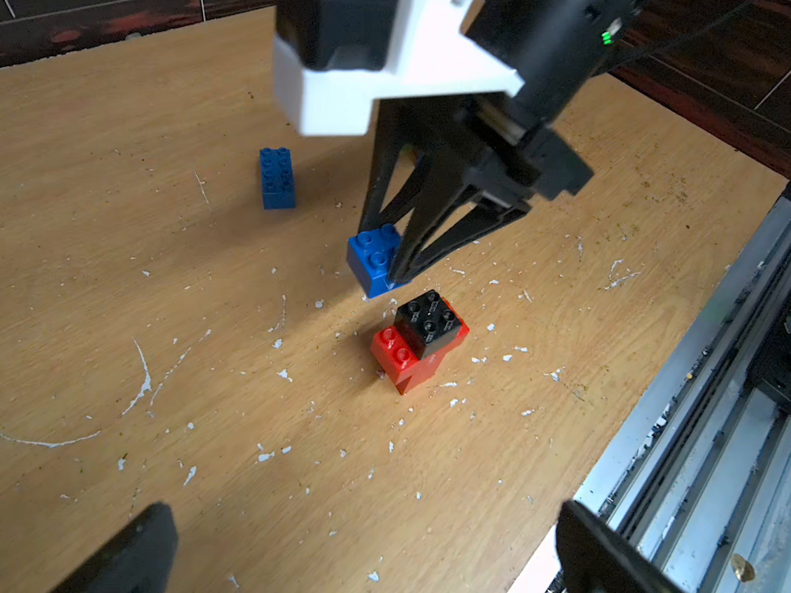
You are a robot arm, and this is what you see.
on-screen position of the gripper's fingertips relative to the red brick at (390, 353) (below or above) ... below
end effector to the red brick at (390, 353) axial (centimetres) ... 15
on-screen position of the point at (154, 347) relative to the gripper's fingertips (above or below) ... above
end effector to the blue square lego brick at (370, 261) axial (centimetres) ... 14
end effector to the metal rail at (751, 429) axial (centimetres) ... 18
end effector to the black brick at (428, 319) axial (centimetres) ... 15
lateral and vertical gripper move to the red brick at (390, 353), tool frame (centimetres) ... right: 2, then down: 6
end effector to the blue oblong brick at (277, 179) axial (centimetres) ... 33
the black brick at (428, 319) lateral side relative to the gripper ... right
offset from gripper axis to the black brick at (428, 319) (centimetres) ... right: 5, then down: 4
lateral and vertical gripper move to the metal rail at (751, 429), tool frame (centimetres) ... right: 34, then down: 15
